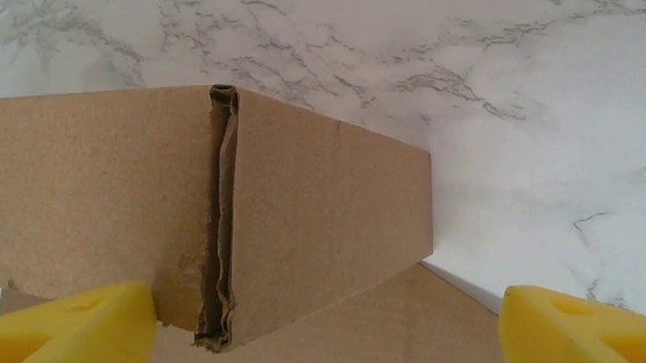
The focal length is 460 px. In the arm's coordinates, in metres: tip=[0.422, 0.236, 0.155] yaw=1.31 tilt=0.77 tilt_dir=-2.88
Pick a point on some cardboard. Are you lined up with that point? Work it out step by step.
Cardboard: at (261, 210)
Where the gripper would land if it went straight down: (458, 264)
Offset right in the picture ≈ -0.013 m
Offset up in the picture ≈ 0.019 m
Picture right, in the arm's axes = (cos(yaw), sin(yaw)) = (cos(1.31), sin(1.31)) = (0.258, 0.966)
Picture up, in the arm's axes = (-sin(yaw), cos(yaw)) = (-0.966, 0.258)
Move = offset right * picture right + offset up * picture up = -0.013 * (0.258, 0.966) + 0.019 * (-0.966, 0.258) = (-0.022, -0.008) m
Goal = tip + move = (0.422, 0.236) + (-0.022, -0.008) = (0.400, 0.228) m
Length of the move = sqrt((-0.022)^2 + (-0.008)^2) = 0.023 m
Lined up (within 0.02 m)? 0.023 >= 0.02, so no
